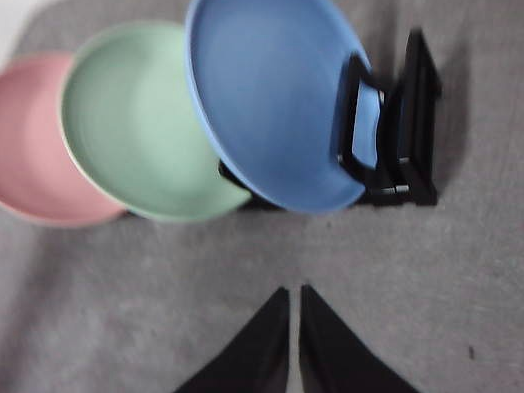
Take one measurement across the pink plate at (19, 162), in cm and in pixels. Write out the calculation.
Real span ≈ 18.2 cm
Opposite edges: (5, 69), (58, 225)
Apparent span = √((58 − 5)² + (225 − 69)²) = 165 px
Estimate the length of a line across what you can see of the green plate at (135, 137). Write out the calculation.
Real span ≈ 18.3 cm
Opposite edges: (102, 33), (178, 220)
Apparent span = √((178 − 102)² + (220 − 33)²) = 202 px
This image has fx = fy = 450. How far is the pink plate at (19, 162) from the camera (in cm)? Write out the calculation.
Distance = focal length × real span / apparent span = 450 × 18.2 / 165 = 49.6 cm
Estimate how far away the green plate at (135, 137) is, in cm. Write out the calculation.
Distance = focal length × real span / apparent span = 450 × 18.3 / 202 = 40.8 cm
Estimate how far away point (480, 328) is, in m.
0.31
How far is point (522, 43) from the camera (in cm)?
38.6
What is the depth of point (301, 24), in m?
0.37
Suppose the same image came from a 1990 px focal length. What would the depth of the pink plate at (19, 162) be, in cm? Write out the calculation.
Distance = focal length × real span / apparent span = 1990 × 18.2 / 165 = 219.5 cm
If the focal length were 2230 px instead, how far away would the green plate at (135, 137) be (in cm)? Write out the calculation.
Distance = focal length × real span / apparent span = 2230 × 18.3 / 202 = 202.0 cm
